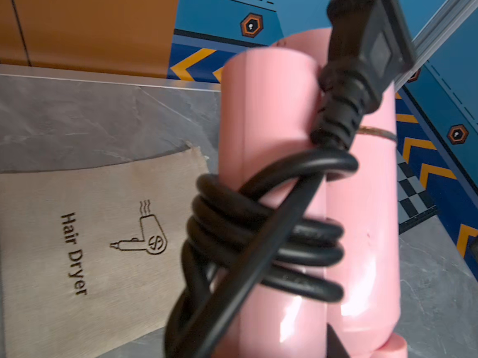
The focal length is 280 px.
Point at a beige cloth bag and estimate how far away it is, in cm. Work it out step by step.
Pixel: (91, 226)
Edge pixels: (93, 168), (117, 346)
Size in pixels = √((117 − 93)² + (346 − 168)²) = 180 px
Physical size ≈ 20.2 cm
Distance from the camera = focal length × physical size / size in pixels = 280 × 20.2 / 180 = 31.4 cm
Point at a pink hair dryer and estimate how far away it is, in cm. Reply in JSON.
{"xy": [287, 354], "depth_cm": 6.7}
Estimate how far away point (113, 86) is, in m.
0.449
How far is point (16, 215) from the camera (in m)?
0.302
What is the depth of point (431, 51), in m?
0.690
